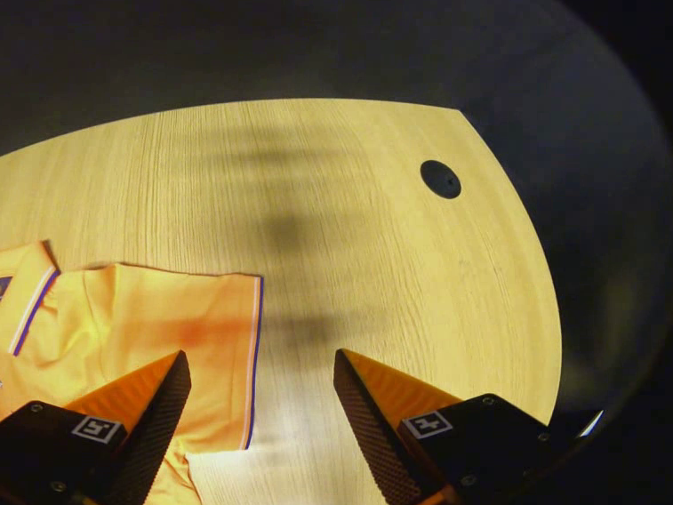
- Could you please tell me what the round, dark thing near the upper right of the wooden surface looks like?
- It looks like a black cable-hole cover set into the tabletop.
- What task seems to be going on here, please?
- Probably folding or handling a garment
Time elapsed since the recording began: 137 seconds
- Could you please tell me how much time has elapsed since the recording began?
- 137 seconds
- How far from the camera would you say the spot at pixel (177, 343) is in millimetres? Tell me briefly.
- 177 millimetres, roughly.
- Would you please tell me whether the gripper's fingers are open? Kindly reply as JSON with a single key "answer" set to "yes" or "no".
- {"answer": "yes"}
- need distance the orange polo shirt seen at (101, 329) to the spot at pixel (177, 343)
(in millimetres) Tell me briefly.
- 69 millimetres or so.
